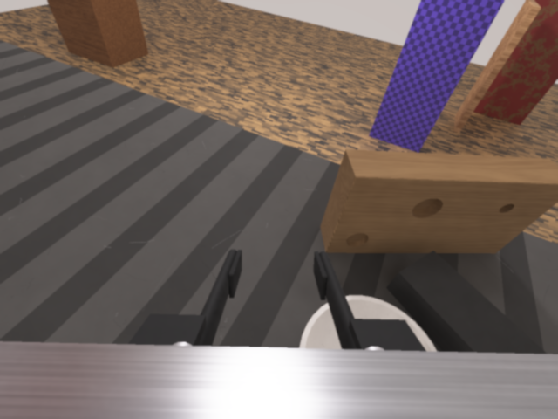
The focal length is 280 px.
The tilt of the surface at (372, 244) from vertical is 0°.
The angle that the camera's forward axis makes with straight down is 43°.
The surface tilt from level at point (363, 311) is 57°.
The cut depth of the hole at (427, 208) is 0.008 m.
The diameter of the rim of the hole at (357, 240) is 0.017 m.
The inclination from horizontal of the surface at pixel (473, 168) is 0°.
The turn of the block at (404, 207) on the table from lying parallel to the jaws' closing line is 4°.
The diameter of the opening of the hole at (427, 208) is 0.020 m.
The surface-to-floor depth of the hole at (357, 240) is 0.004 m.
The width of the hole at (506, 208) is 0.009 m.
